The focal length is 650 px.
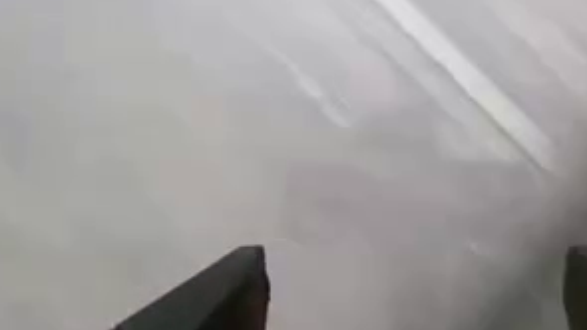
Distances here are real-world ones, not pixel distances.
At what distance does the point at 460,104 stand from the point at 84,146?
0.510 ft

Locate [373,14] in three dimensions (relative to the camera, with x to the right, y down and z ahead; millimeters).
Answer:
(32, -59, 254)

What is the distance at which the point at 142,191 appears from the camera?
0.27 metres

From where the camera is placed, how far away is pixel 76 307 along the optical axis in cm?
28.0

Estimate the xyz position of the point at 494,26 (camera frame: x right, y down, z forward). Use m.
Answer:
(0.079, -0.054, 0.246)

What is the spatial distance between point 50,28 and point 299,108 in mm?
110

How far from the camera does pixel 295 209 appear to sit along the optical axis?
262mm

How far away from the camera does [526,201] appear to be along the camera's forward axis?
0.25m

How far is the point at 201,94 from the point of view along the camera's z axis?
26.7 cm

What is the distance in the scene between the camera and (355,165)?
0.26 meters

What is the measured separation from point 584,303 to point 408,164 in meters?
0.16

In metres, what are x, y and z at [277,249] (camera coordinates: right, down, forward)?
(-0.006, 0.034, 0.264)

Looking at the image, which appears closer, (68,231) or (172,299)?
(172,299)

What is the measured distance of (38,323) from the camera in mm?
283

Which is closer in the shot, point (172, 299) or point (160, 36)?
point (172, 299)

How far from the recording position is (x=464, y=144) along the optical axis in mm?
250

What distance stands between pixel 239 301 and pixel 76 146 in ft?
0.68

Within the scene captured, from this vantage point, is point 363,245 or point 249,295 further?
point 363,245

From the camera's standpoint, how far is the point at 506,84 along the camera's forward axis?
24.6 cm

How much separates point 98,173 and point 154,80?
0.05 m

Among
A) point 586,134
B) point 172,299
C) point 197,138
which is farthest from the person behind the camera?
point 197,138

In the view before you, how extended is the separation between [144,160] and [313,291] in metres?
0.09

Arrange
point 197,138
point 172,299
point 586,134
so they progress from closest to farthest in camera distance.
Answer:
point 172,299
point 586,134
point 197,138
